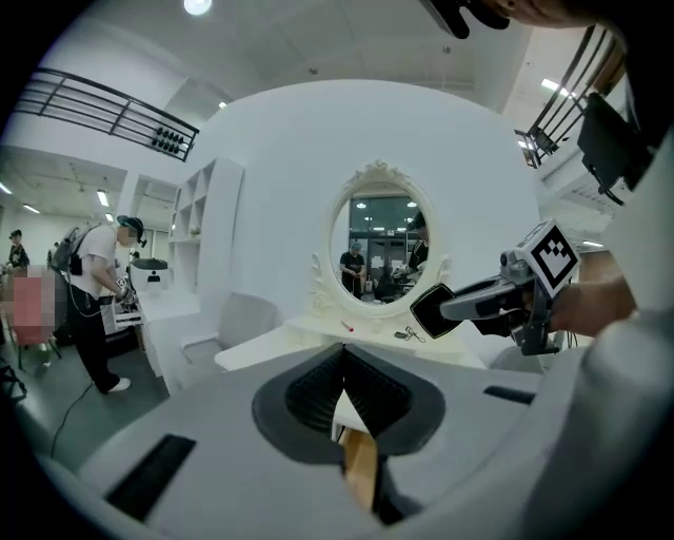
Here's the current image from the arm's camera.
Operator: I want the depth gap: how far behind the spot at column 474, row 247 is the spot at column 215, row 326?
(1) 0.378 meters (2) 0.256 meters
Robot: 1
Operator: Which is closer to where the photo was taken from, the spot at column 256, row 248 or the spot at column 450, row 148?
(1) the spot at column 256, row 248 (2) the spot at column 450, row 148
Robot: 2
Operator: What distance separates the spot at column 359, row 315 from the camera?
(1) 4.006 meters (2) 2.218 meters (3) 1.228 meters (4) 0.680 meters
Robot: 4
